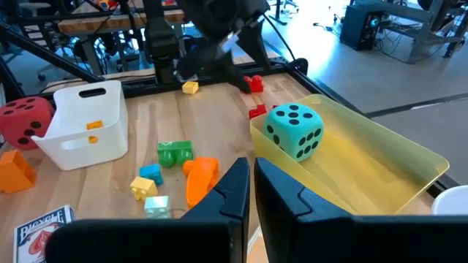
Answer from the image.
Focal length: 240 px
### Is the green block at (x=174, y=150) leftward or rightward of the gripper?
left

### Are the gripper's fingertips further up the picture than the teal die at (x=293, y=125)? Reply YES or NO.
NO

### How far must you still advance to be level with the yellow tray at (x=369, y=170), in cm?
26.9

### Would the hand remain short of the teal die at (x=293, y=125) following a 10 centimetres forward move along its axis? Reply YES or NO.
YES

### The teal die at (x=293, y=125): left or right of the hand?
right

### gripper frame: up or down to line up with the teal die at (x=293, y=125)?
down

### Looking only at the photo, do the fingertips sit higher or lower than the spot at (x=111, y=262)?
higher

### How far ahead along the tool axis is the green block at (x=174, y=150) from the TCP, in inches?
11.5

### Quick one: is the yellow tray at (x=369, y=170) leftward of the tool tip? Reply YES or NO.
NO

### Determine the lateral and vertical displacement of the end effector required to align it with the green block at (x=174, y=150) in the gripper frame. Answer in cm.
11.7 to the left, 13.0 down

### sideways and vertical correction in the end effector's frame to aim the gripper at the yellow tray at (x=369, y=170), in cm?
22.9 to the right, 15.7 down

